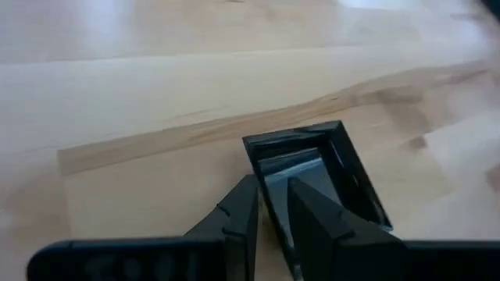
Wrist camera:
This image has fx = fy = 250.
measured depth of the small glossy black square plate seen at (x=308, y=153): 134 mm
L/R of the small glossy black square plate w.r.t. gripper: right
